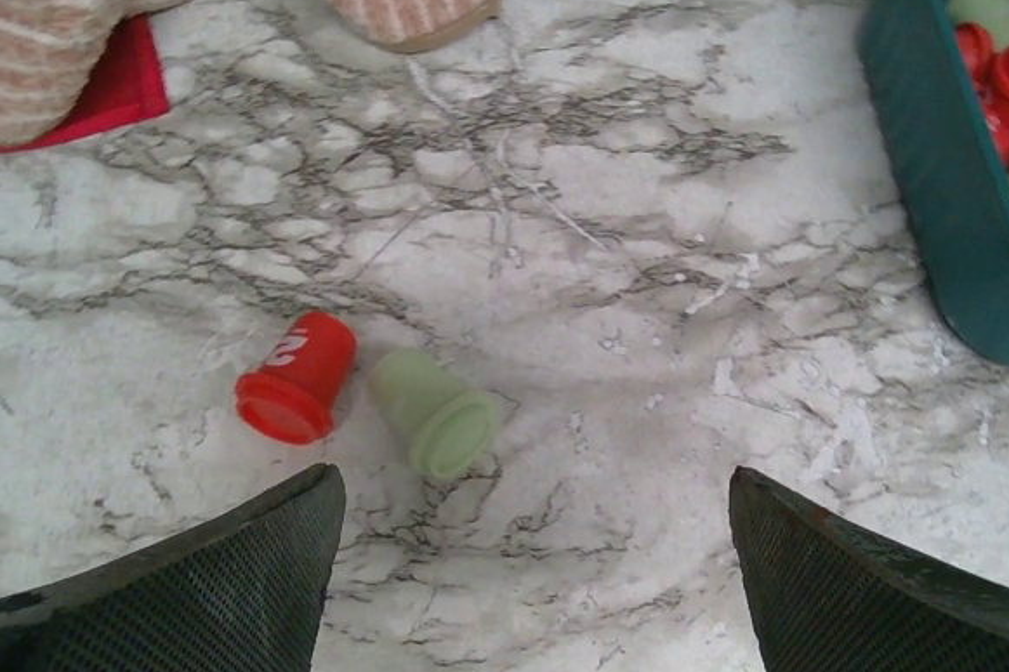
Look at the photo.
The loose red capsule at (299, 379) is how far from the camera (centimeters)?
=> It's about 23.4 cm away.
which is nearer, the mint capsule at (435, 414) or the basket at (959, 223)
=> The mint capsule is the nearer one.
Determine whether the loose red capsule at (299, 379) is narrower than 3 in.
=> Yep.
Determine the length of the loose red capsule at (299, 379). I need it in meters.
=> Around 0.048 m long.
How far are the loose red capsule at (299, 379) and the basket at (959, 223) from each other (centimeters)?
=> It comes to 26.7 cm.
